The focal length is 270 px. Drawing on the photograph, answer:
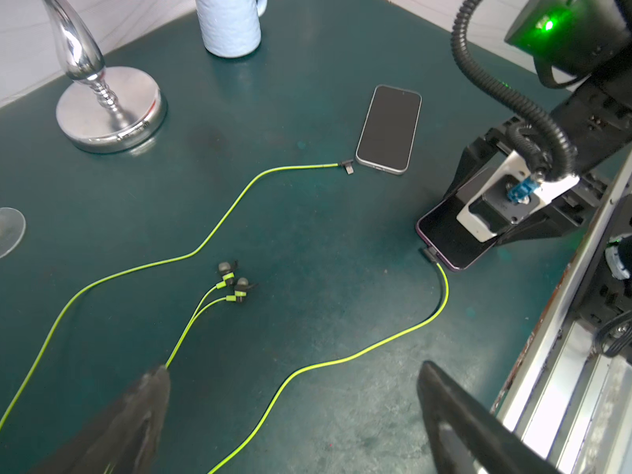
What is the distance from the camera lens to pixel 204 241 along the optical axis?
306mm

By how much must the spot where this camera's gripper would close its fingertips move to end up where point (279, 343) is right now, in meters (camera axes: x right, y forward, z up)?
(-0.030, 0.174, -0.053)

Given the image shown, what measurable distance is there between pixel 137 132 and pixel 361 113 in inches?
12.70

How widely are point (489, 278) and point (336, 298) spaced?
17.4 centimetres

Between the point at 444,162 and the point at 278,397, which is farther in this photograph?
the point at 444,162

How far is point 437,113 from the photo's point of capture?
41.6cm

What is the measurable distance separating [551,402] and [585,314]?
0.312ft

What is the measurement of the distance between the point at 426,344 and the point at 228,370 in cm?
20.0

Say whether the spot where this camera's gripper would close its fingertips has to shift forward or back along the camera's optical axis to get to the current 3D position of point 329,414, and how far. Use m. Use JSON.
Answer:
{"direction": "forward", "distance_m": 0.155}

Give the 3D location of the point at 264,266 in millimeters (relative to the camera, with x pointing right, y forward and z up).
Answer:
(-60, 300, -31)

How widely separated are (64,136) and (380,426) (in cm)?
52.7

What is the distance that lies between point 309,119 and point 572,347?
0.39m

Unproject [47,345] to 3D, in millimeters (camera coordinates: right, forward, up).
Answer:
(-273, 248, -103)

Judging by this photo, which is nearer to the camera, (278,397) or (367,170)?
(278,397)

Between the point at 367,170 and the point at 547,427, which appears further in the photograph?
the point at 367,170

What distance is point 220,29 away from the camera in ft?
1.31

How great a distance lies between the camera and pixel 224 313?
10.89 inches

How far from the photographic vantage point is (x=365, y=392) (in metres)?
0.26

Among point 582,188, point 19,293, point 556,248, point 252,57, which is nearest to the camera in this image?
point 582,188

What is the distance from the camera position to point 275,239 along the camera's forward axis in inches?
12.37

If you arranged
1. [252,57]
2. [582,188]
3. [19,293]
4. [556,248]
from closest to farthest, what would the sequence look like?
[582,188], [19,293], [556,248], [252,57]

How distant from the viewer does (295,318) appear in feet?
0.92

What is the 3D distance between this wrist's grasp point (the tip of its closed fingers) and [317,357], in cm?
18.4

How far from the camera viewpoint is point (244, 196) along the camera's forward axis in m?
0.33

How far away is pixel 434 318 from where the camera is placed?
29.5cm

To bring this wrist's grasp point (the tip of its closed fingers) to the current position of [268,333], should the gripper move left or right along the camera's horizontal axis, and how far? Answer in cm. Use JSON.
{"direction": "left", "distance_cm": 4.2}

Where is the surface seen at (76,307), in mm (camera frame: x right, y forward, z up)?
(-258, 264, -71)
